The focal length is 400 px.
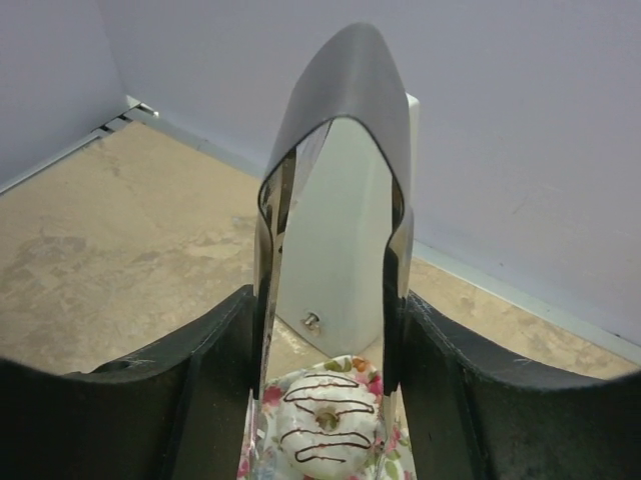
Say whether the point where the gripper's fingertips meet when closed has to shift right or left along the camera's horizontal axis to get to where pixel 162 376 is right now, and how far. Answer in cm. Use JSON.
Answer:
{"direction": "left", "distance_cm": 2.6}

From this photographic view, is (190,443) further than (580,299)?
No

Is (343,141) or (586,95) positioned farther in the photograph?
(586,95)

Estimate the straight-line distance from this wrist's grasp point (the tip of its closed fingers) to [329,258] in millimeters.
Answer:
100

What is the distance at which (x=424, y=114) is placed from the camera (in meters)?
0.341

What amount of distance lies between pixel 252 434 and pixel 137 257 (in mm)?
195

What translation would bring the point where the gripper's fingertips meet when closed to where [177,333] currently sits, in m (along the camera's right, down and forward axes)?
(-0.035, 0.004, -0.054)

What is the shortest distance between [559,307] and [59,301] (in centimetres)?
45.3

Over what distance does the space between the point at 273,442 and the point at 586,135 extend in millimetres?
316

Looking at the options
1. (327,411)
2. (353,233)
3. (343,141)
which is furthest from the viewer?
(327,411)

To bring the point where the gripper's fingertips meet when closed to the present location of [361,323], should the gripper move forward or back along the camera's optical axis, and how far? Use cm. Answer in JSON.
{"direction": "forward", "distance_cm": 13.2}

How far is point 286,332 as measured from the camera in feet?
1.077

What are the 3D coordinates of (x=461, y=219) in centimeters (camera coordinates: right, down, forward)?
(13.1, -2.6, 38.8)

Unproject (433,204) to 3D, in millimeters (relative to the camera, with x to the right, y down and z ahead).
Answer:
(105, -42, 395)

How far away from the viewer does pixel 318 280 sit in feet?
0.877

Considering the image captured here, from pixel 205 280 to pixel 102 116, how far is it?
325 millimetres

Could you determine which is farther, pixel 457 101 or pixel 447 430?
pixel 457 101

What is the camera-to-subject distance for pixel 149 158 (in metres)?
0.447

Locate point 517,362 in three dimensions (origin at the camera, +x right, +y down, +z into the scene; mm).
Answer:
(37, 23, 76)

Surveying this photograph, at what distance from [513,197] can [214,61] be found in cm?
33.6

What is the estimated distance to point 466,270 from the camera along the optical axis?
397mm

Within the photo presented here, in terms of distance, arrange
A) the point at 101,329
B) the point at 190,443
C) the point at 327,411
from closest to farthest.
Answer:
the point at 190,443 < the point at 327,411 < the point at 101,329

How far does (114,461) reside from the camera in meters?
0.055

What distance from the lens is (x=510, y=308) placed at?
36.5 cm

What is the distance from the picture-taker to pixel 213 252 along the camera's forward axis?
37.3cm

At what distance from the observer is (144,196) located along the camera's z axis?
0.410m

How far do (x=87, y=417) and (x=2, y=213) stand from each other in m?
0.441
